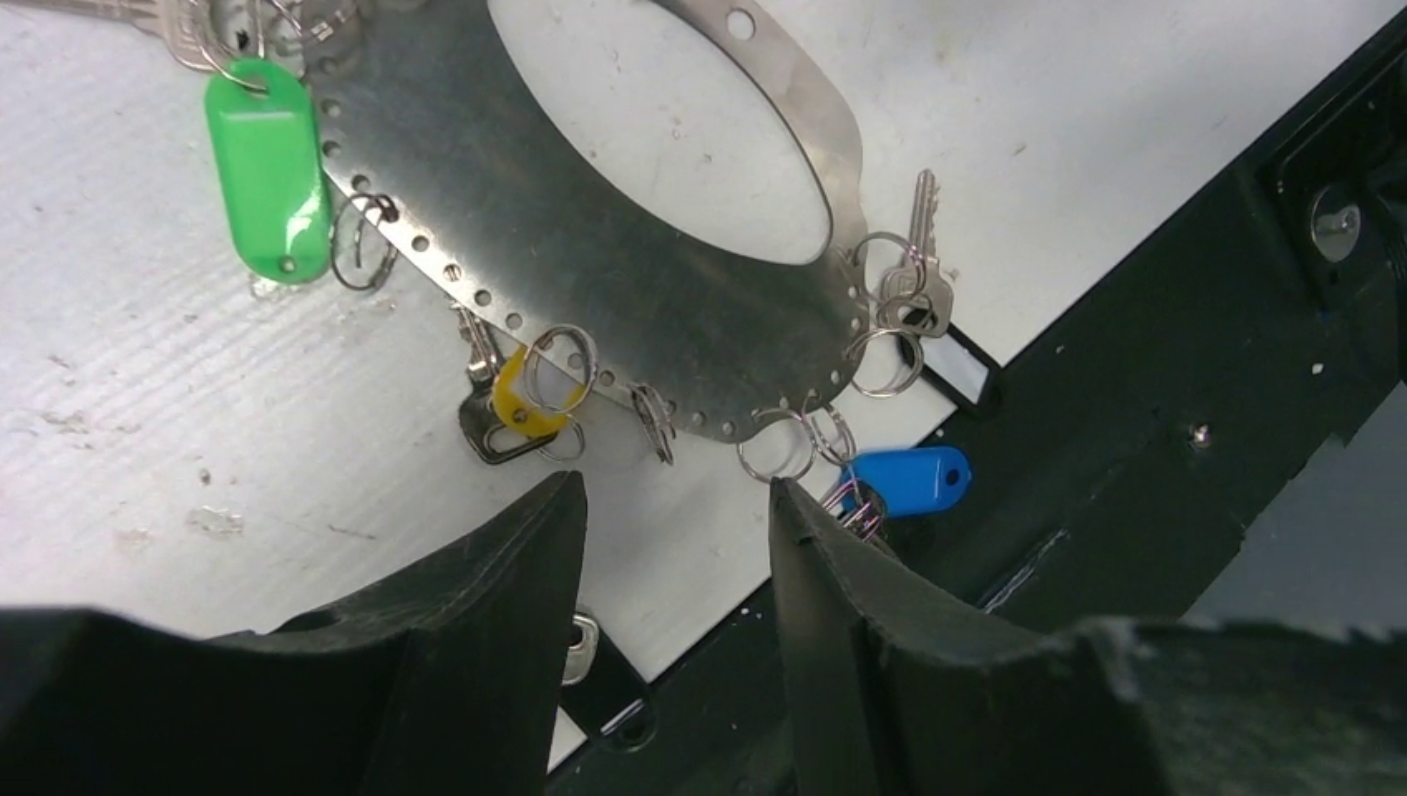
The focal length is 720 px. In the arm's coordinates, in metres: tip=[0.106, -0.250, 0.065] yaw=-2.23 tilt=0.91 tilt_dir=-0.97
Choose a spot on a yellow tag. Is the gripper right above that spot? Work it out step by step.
Yellow tag: at (525, 418)
Spot straight below the gripper: (613, 461)
Error right in the image ~ -0.023 m
Error up in the image ~ 0.012 m
Image right, in the arm's axes = (cos(yaw), sin(yaw)) = (cos(-2.23), sin(-2.23)) = (-0.612, -0.790)
Image up, in the arm's axes = (-sin(yaw), cos(yaw)) = (0.790, -0.612)
Move = error right * image right + error up * image up = -0.023 * (-0.612, -0.790) + 0.012 * (0.790, -0.612) = (0.024, 0.011) m
Goal = tip + move = (0.106, -0.250) + (0.024, 0.011) = (0.130, -0.239) m
Length of the move = sqrt(0.024**2 + 0.011**2) = 0.026 m
Lined up (within 0.02 m)? 0.026 >= 0.02, so no
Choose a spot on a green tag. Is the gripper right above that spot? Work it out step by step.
Green tag: at (261, 120)
Spot straight below the gripper: (613, 461)
Error right in the image ~ -0.083 m
Error up in the image ~ 0.081 m
Image right, in the arm's axes = (cos(yaw), sin(yaw)) = (cos(-2.23), sin(-2.23)) = (-0.612, -0.790)
Image up, in the arm's axes = (-sin(yaw), cos(yaw)) = (0.790, -0.612)
Move = error right * image right + error up * image up = -0.083 * (-0.612, -0.790) + 0.081 * (0.790, -0.612) = (0.115, 0.016) m
Goal = tip + move = (0.106, -0.250) + (0.115, 0.016) = (0.221, -0.234) m
Length of the move = sqrt(0.115**2 + 0.016**2) = 0.116 m
Lined up (within 0.02 m)? 0.116 >= 0.02, so no
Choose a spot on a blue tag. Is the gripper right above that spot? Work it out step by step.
Blue tag: at (921, 476)
Spot straight below the gripper: (613, 461)
Error right in the image ~ 0.100 m
Error up in the image ~ -0.008 m
Image right, in the arm's axes = (cos(yaw), sin(yaw)) = (cos(-2.23), sin(-2.23)) = (-0.612, -0.790)
Image up, in the arm's axes = (-sin(yaw), cos(yaw)) = (0.790, -0.612)
Move = error right * image right + error up * image up = 0.100 * (-0.612, -0.790) + (-0.008) * (0.790, -0.612) = (-0.068, -0.074) m
Goal = tip + move = (0.106, -0.250) + (-0.068, -0.074) = (0.038, -0.324) m
Length of the move = sqrt((-0.068)**2 + (-0.074)**2) = 0.100 m
Lined up (within 0.02 m)? 0.100 >= 0.02, so no
